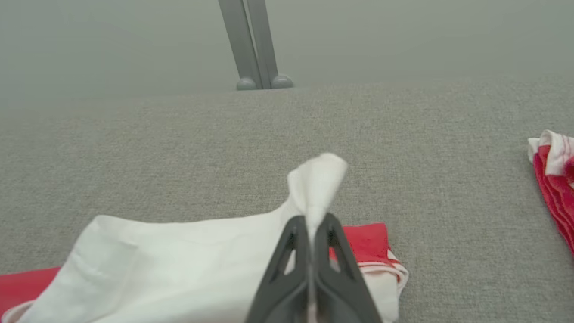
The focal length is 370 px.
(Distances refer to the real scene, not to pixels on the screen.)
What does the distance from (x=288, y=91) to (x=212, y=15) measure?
13.21 inches

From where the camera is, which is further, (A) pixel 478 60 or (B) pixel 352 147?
(A) pixel 478 60

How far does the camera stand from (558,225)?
208 mm

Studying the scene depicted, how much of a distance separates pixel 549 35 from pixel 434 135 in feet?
1.45

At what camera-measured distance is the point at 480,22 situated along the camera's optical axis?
58.3 centimetres

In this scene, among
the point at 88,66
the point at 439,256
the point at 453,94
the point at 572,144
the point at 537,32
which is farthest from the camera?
the point at 88,66

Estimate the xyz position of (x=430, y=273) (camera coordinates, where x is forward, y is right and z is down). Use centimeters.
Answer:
(19.9, 8.0, 6.2)

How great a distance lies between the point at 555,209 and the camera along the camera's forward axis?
21.7 cm

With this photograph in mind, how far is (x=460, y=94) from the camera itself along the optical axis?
1.133 feet

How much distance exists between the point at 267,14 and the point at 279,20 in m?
0.02

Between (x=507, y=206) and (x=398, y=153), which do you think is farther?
(x=398, y=153)

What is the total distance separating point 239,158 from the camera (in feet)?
0.99

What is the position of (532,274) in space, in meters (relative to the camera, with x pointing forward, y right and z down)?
(0.190, 0.132, 0.060)

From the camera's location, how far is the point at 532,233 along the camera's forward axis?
0.21 m

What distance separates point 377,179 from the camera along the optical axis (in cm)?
26.0

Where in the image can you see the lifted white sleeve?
(170, 280)

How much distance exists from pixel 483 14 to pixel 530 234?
18.92 inches

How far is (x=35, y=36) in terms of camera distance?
728 millimetres
